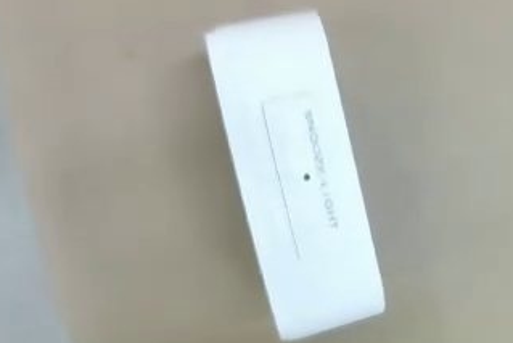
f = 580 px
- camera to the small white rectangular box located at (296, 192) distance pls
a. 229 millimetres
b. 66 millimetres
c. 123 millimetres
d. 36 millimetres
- a. 229 millimetres
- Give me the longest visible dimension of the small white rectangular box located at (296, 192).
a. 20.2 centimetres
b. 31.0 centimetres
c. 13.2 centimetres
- c. 13.2 centimetres
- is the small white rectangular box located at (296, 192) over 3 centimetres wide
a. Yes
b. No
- a. Yes
